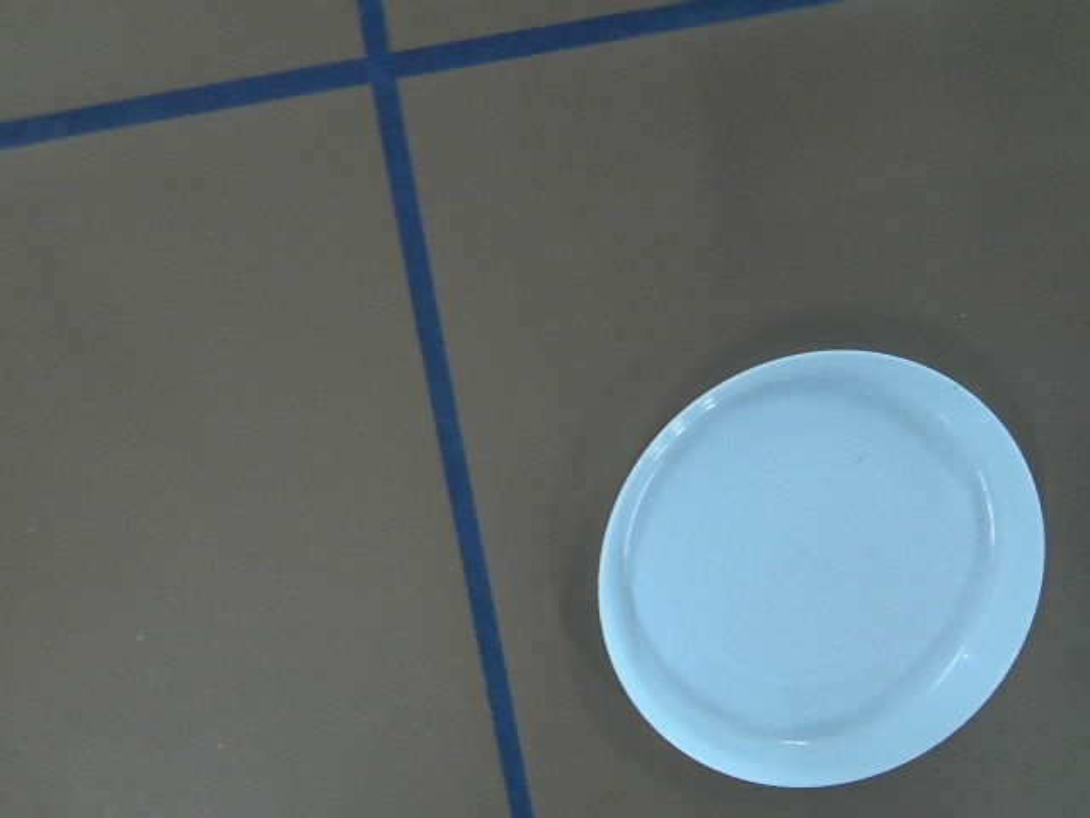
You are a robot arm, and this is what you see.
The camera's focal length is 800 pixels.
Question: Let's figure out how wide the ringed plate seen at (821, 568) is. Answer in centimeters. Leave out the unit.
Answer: 19.0

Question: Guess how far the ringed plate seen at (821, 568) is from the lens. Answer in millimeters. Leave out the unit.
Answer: 338

